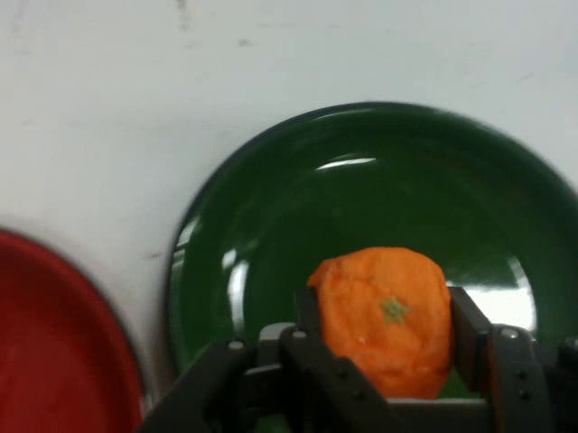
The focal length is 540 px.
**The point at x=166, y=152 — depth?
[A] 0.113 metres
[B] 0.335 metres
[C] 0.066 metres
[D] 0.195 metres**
B

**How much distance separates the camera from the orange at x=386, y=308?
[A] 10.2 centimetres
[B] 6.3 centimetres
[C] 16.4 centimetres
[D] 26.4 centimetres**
C

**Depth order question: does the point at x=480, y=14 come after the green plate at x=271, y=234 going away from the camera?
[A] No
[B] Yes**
B

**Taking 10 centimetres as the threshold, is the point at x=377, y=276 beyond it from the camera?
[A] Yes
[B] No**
A

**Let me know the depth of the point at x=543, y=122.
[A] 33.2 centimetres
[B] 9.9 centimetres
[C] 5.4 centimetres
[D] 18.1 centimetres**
A

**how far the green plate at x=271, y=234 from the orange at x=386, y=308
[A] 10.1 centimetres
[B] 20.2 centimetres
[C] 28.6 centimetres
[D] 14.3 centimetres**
D

